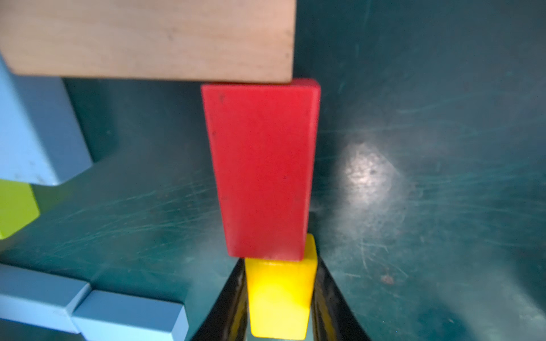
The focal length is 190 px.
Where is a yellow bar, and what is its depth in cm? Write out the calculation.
Position in the image: (279, 281)
Edges: (248, 291), (313, 285)
Size in pixels = sqrt((313 - 248)^2 + (291 - 285)^2) = 65 px
Real size: about 2.7 cm
Distance from the camera = focal length * real size / size in pixels = 190 * 2.7 / 65 = 7.9 cm
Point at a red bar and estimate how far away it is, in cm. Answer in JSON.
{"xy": [270, 205], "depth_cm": 5.7}
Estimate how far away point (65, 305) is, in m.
0.10
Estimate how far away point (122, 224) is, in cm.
9.3
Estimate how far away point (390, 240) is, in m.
0.08
